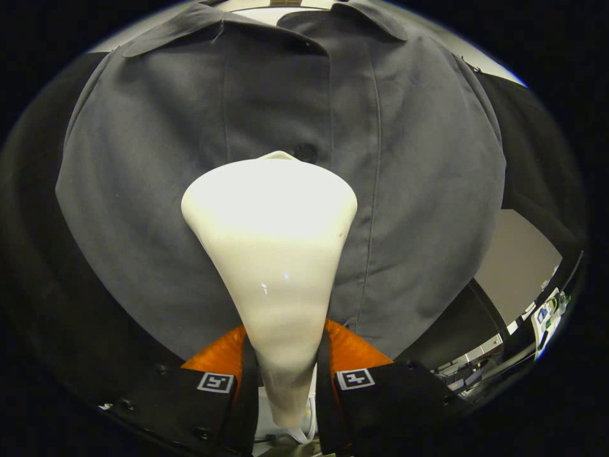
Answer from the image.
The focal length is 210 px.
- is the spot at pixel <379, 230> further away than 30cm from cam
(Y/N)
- N.
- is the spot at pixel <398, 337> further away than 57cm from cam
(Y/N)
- N.
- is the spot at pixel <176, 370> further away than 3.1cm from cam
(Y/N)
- Y.
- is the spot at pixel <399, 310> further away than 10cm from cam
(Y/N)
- Y.
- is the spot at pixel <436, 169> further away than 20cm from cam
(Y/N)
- N.
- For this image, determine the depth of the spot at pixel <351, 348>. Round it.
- 9cm.
